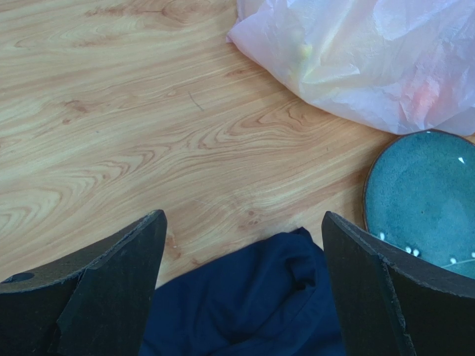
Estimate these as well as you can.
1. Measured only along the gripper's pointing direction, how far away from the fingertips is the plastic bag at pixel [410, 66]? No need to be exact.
The forward distance from the fingertips along the approach axis to the plastic bag at pixel [410, 66] is 23 cm.
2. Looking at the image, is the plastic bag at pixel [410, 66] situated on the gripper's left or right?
From the hand's current position, the plastic bag at pixel [410, 66] is to the right.
